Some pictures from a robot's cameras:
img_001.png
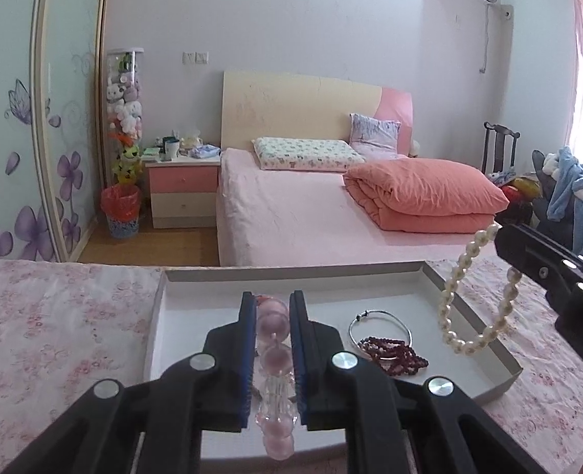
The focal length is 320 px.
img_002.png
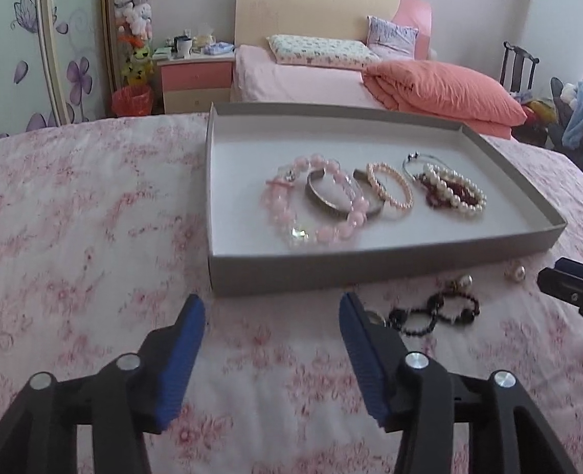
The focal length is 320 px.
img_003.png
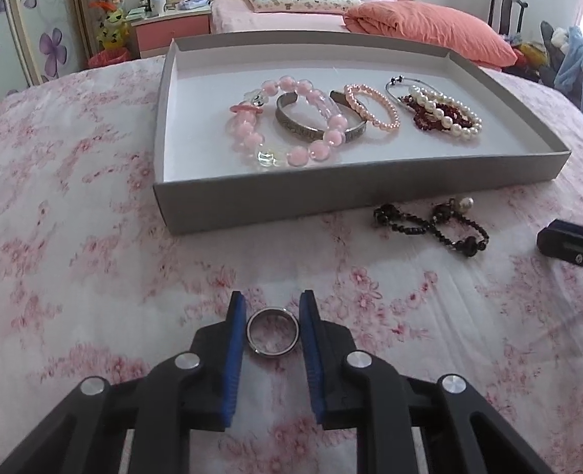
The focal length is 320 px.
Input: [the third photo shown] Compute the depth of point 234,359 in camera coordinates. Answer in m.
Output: 0.09
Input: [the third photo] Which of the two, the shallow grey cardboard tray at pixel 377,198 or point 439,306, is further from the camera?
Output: shallow grey cardboard tray at pixel 377,198
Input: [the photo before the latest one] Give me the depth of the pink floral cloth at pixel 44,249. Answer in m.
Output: 0.18
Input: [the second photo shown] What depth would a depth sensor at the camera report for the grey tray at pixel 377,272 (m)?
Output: 0.19
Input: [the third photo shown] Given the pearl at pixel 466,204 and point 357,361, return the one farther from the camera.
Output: pearl at pixel 466,204
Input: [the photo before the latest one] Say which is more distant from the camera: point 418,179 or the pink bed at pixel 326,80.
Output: pink bed at pixel 326,80
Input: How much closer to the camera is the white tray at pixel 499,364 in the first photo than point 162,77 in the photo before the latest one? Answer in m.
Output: 1.35
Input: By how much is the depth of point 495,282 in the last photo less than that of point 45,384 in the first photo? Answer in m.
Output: 0.04
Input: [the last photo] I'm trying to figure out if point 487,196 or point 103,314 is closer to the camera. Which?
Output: point 103,314
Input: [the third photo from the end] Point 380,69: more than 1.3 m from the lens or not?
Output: Yes.
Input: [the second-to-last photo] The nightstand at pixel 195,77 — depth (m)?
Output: 1.65
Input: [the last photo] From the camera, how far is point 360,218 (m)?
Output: 0.17
